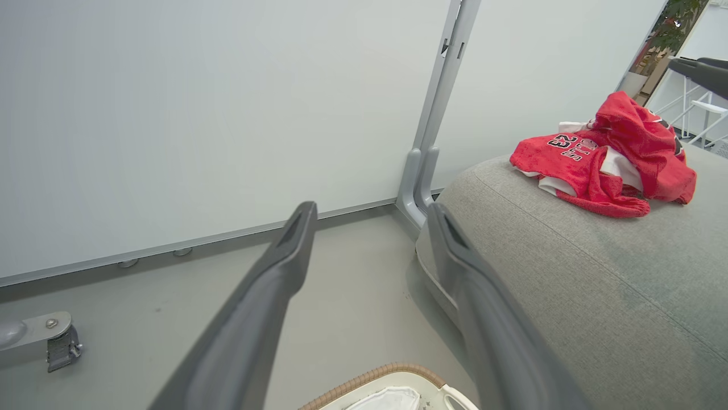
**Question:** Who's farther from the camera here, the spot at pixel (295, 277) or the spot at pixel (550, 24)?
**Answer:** the spot at pixel (550, 24)

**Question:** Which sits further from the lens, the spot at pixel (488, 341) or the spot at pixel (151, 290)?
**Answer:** the spot at pixel (151, 290)

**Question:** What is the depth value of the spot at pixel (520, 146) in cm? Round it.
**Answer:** ~47 centimetres

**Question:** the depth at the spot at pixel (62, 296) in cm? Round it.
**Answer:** ~53 centimetres

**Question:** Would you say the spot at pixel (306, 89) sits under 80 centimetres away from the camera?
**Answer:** yes

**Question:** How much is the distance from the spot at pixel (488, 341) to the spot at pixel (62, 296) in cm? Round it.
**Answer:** ~80 centimetres

